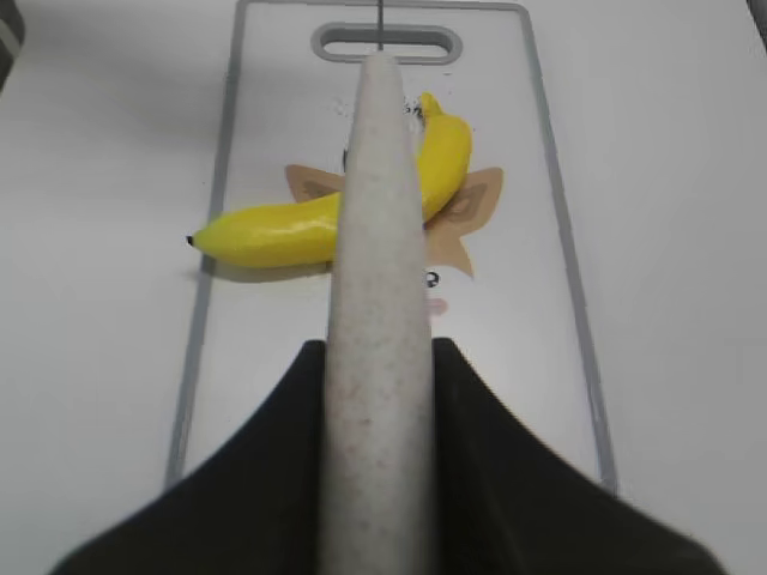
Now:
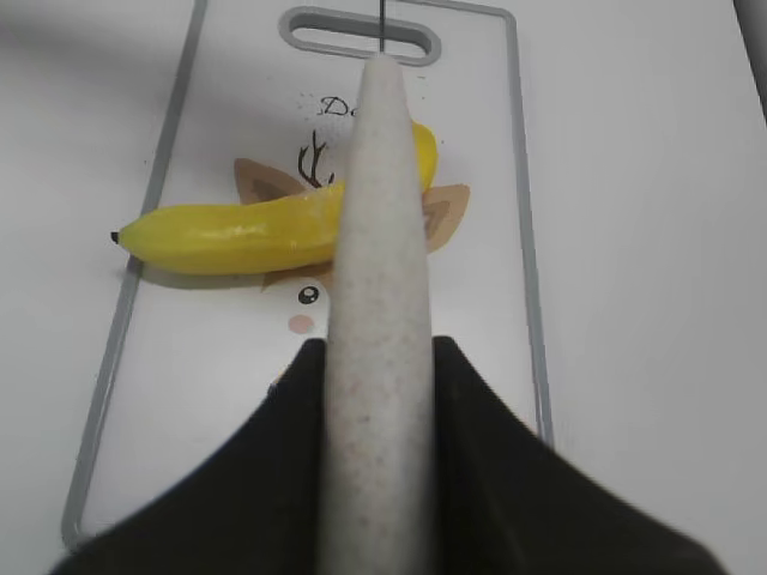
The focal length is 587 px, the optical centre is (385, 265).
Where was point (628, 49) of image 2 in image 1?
[640, 29]
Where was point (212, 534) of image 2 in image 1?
on the gripper
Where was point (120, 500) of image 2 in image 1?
hidden
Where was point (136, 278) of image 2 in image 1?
[209, 276]
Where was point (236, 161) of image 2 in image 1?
[287, 167]
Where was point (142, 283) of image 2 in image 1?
[215, 280]
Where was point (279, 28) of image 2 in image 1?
[312, 44]
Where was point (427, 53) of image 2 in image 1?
[449, 52]
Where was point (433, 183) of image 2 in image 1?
[469, 169]
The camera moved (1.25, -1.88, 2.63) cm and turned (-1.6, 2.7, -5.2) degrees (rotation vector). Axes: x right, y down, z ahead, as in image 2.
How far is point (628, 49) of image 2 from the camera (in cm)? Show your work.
Same point in image 1: (640, 29)
Lens distortion: small
Corrected for the turn = (640, 29) rotated by (1.6, -2.7, 5.2) degrees = (631, 37)
Disparity in y = 37 - 49 = -12 px
Pixels from centre = 37 - 265 = -228 px
Depth = (focal length * move down - pixels from centre * move ahead) / disparity = (587 * (-1.88) - (-228) * 2.63) / (-12) = (-1103.56 - (-599.64)) / (-12) = -503.92 / (-12) = 42.0 cm
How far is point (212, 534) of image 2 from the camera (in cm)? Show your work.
Same point in image 1: it moves with the camera, so can't triangulate
Estimated depth: about 6.1 cm
